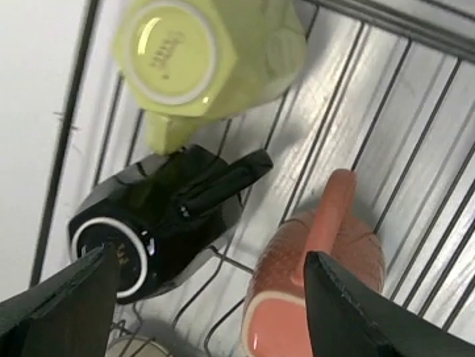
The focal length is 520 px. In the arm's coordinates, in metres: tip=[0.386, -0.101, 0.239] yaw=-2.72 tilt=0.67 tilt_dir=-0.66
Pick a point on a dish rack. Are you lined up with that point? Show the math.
Dish rack: at (429, 11)
Spot straight below the gripper: (340, 133)
Error right in the picture ~ 0.049 m
Error up in the picture ~ 0.080 m
Picture right, in the arm's axes = (cos(yaw), sin(yaw)) = (cos(-2.72), sin(-2.72)) = (-0.912, -0.409)
Picture up, in the arm's axes = (-sin(yaw), cos(yaw)) = (0.409, -0.912)
Move = error right * picture right + error up * picture up = 0.049 * (-0.912, -0.409) + 0.080 * (0.409, -0.912) = (-0.012, -0.093) m
Target = tip + move = (0.386, -0.101) + (-0.012, -0.093) = (0.374, -0.194) m
Length of the move = sqrt((-0.012)**2 + (-0.093)**2) = 0.094 m
Lined up (within 0.02 m)? 0.094 >= 0.02, so no
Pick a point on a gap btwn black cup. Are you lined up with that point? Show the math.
Gap btwn black cup: at (159, 223)
Spot straight below the gripper: (340, 133)
Error right in the picture ~ -0.076 m
Error up in the picture ~ -0.036 m
Picture right, in the arm's axes = (cos(yaw), sin(yaw)) = (cos(-2.72), sin(-2.72)) = (-0.912, -0.409)
Picture up, in the arm's axes = (-sin(yaw), cos(yaw)) = (0.409, -0.912)
Move = error right * picture right + error up * picture up = -0.076 * (-0.912, -0.409) + (-0.036) * (0.409, -0.912) = (0.055, 0.064) m
Target = tip + move = (0.386, -0.101) + (0.055, 0.064) = (0.441, -0.037) m
Length of the move = sqrt(0.055**2 + 0.064**2) = 0.084 m
Lined up (within 0.02 m)? 0.084 >= 0.02, so no
